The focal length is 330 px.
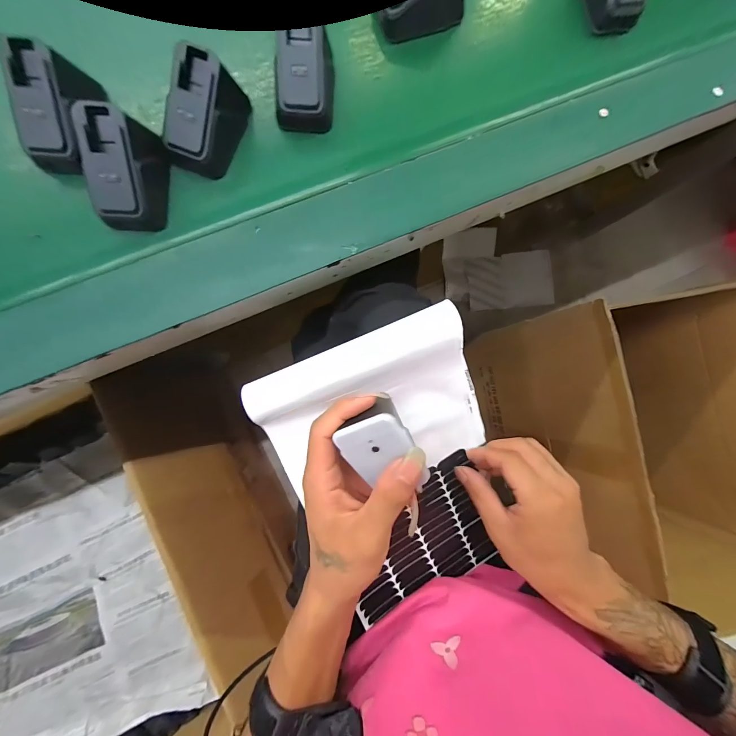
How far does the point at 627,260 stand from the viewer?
3.295 feet

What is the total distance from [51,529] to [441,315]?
0.699m

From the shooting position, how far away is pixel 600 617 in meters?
0.247

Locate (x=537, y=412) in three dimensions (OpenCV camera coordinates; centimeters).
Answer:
(32.5, 8.5, 62.5)

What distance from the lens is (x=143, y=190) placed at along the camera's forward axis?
21.7 cm

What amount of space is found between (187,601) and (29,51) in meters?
0.637

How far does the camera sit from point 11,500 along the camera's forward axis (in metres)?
0.550

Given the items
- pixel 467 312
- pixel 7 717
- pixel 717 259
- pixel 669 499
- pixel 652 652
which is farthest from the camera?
pixel 717 259

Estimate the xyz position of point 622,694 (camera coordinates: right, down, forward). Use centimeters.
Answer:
(16.5, 21.1, 21.0)

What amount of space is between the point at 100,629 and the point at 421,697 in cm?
57.5

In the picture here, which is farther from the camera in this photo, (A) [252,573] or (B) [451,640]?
(A) [252,573]

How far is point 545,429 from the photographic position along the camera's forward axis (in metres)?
0.607

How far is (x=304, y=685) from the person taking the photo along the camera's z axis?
22.7 centimetres

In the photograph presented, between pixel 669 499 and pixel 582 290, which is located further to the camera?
pixel 582 290

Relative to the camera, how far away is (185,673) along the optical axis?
53.3cm

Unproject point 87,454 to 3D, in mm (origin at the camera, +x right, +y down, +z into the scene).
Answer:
(-486, 150, 564)

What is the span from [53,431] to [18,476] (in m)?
0.097

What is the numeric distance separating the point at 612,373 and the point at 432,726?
1.445ft

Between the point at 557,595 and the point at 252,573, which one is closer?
the point at 557,595

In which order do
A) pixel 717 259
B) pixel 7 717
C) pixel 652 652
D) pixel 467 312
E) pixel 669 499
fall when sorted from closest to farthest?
pixel 652 652, pixel 7 717, pixel 669 499, pixel 467 312, pixel 717 259

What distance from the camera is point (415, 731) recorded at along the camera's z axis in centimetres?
21.6

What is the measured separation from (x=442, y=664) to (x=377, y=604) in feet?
0.228

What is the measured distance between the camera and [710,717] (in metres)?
0.235
